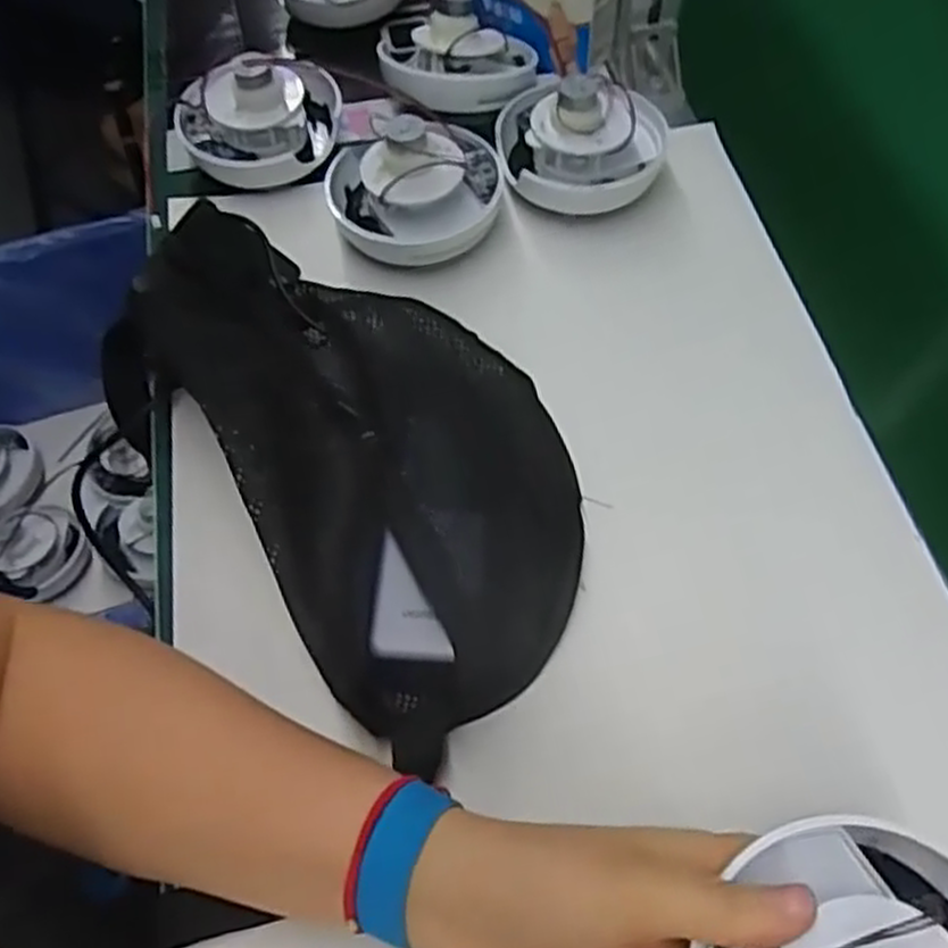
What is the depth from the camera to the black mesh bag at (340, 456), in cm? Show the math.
Edges: (177, 221), (538, 669)
True size parallel to the image plane ≈ 29.3 cm
Size in the image = √((538 − 177)² + (669 − 221)²) = 575 px
Focal length ≈ 890 px
Depth = focal length × true size / size in the image = 890 × 29.3 / 575 = 45.4 cm
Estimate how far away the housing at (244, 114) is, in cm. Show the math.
Edges: (173, 120), (340, 119)
True size parallel to the image plane ≈ 11.1 cm
Size in the image = √((340 − 173)² + (120 − 119)²) = 167 px
Depth = focal length × true size / size in the image = 890 × 11.1 / 167 = 59.2 cm
